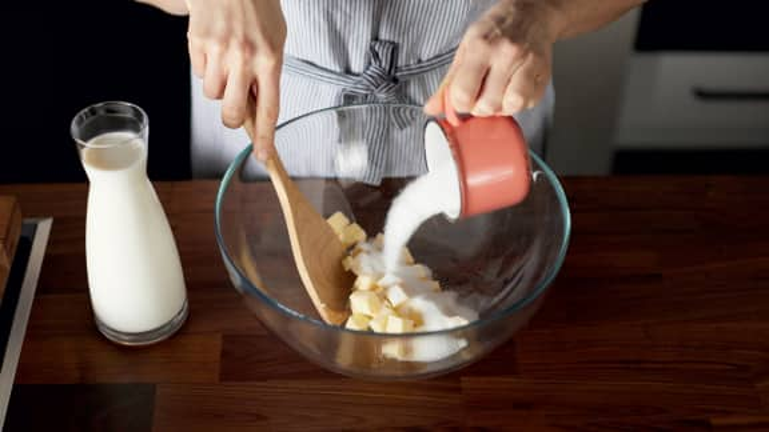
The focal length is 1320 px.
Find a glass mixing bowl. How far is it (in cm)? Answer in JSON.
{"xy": [366, 195], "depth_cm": 112.6}
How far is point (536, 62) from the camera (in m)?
0.983
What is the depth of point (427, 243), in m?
1.100
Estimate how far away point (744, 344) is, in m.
1.047
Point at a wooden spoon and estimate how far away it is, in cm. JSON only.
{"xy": [310, 242], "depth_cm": 101.2}
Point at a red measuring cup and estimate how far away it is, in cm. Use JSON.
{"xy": [485, 159], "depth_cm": 94.6}
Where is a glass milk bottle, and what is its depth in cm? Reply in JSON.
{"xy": [127, 230], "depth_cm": 96.6}
